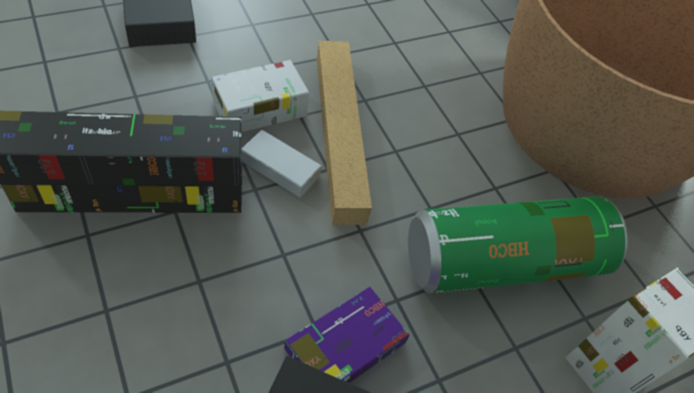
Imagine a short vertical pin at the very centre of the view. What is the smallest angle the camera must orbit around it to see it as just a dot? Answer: 37°
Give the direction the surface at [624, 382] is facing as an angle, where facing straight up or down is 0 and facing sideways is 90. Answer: 90°
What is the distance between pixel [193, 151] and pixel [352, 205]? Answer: 4 in
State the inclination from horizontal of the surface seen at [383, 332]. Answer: 0°
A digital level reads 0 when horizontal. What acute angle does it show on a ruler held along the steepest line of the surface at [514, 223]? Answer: 1°
